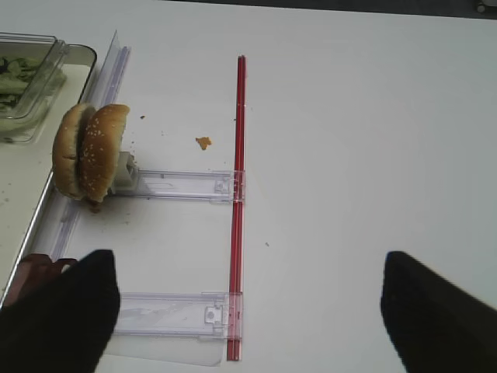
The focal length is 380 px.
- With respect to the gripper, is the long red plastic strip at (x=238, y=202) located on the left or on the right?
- My answer: left.
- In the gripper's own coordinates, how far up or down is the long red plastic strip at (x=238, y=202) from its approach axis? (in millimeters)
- Go 100 millimeters down.
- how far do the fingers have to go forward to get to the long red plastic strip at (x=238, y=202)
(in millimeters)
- Estimated 261 millimeters.
